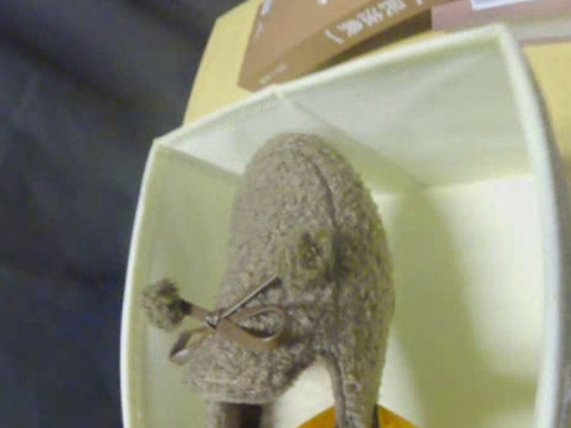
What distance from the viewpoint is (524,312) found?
199mm

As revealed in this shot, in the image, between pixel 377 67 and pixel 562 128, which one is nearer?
pixel 377 67

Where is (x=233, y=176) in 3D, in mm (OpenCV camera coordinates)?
(-35, -29, 269)

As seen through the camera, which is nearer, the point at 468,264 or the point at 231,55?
the point at 468,264

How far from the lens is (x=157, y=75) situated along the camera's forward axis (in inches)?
29.74

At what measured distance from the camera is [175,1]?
2.453ft

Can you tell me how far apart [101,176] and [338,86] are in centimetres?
63.0

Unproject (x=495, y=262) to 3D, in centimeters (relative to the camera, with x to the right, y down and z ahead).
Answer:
(12.6, 3.2, 22.1)

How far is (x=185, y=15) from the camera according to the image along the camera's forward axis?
77.9cm

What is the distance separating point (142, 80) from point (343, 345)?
777 millimetres

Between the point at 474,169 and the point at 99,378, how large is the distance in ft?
2.22

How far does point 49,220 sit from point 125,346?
0.51 m

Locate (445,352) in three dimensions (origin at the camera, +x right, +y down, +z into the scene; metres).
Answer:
(0.097, 0.099, 0.224)

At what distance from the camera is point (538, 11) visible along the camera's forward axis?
0.23 m

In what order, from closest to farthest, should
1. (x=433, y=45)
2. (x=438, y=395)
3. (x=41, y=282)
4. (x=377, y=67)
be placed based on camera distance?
1. (x=433, y=45)
2. (x=377, y=67)
3. (x=438, y=395)
4. (x=41, y=282)

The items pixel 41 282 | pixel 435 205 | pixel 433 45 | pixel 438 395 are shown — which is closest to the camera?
pixel 433 45

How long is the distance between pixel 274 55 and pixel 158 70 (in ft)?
1.45

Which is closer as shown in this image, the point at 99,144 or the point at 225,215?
the point at 225,215

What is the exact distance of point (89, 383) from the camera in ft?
1.91

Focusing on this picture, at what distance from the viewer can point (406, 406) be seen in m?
0.23

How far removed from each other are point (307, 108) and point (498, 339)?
0.597ft

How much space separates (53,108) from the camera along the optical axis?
615mm

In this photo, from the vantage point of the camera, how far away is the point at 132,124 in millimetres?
734
